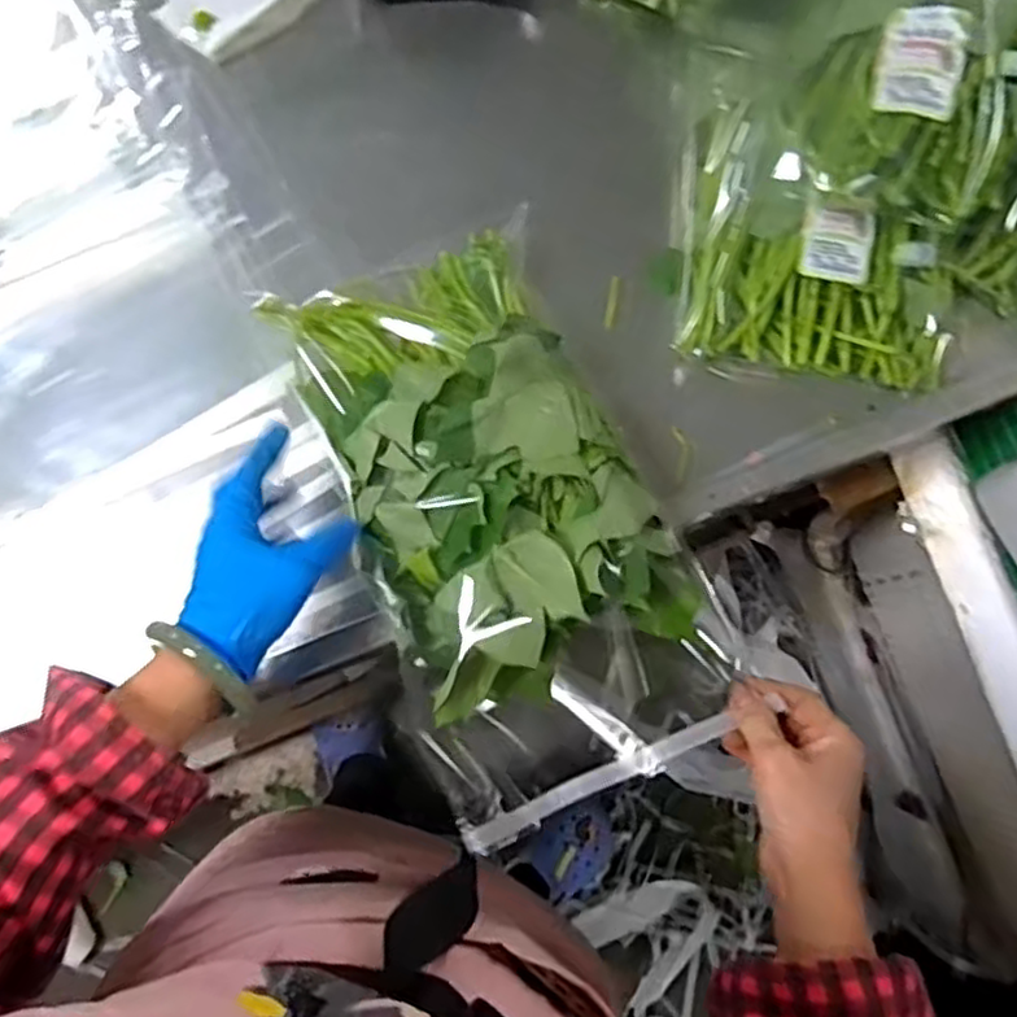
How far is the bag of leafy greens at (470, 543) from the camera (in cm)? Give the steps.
Edge pixels: (388, 277), (630, 780)
Physical size ≈ 36.1 cm
Size in pixels = √((630 - 388)² + (780 - 277)²) = 558 px
Focal length ≈ 850 px
Distance from the camera = focal length · physical size / size in pixels = 850 · 36.1 / 558 = 55.0 cm
